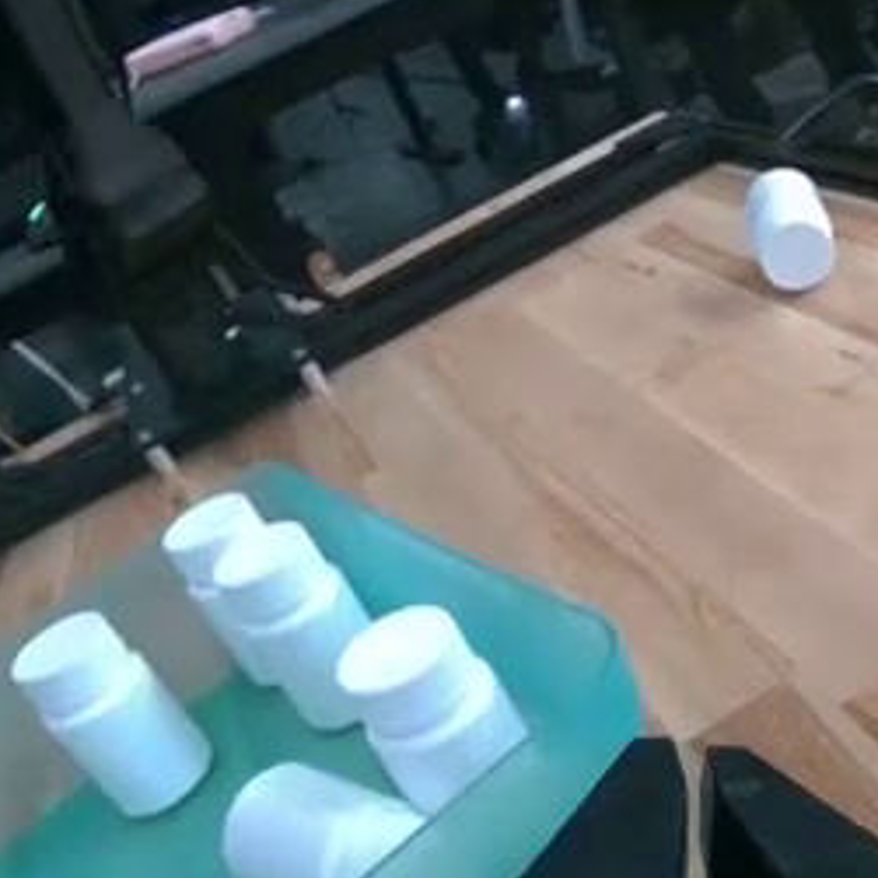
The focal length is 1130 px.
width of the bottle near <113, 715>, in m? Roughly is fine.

It's about 0.04 m across.

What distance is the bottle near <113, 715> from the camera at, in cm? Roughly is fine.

Around 39 cm.

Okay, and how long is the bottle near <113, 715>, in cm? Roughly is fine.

I make the bottle near <113, 715> about 8 cm.

